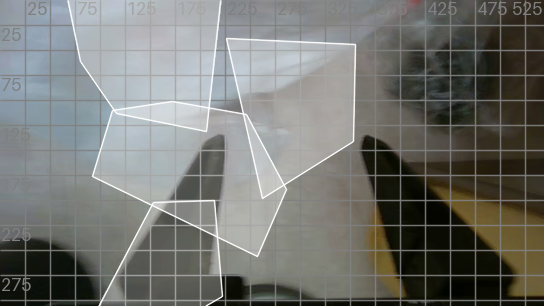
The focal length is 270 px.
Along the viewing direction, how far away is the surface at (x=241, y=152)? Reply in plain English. Roughly 33.8 cm.
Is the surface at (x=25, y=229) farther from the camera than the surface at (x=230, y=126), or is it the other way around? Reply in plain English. The surface at (x=25, y=229), it's more distant.
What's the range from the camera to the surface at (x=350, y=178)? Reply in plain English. Roughly 42.0 cm from the viewpoint.
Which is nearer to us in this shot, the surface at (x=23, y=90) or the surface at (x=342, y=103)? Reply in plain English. Pretty sure it's the surface at (x=23, y=90).
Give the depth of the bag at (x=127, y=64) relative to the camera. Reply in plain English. I'd estimate 27.6 cm.
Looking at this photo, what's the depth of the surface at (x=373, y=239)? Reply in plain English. 41.6 cm from the camera.
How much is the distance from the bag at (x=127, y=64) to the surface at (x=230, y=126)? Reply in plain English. 12.1 cm or so.
